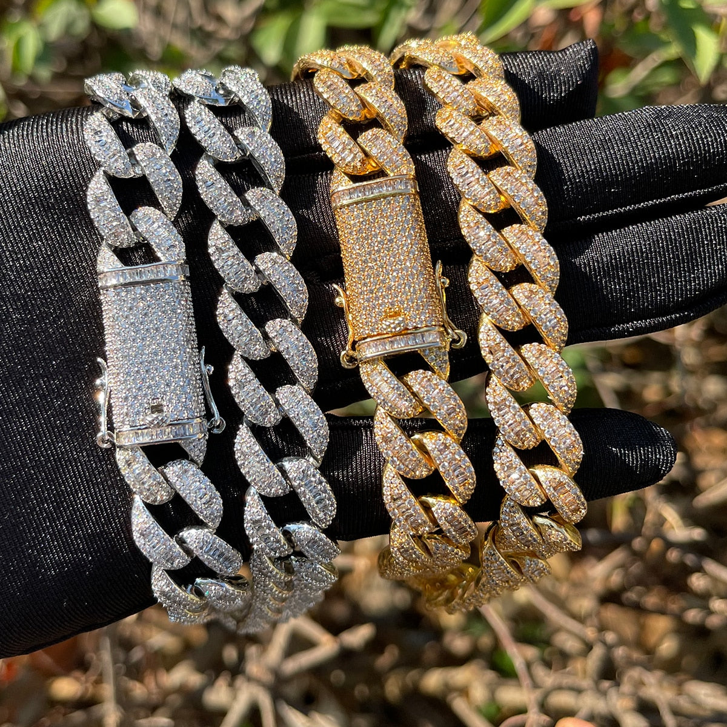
true width of the gold box clasp - 1.9 cm
the gold box clasp maximum length - 3.1 cm
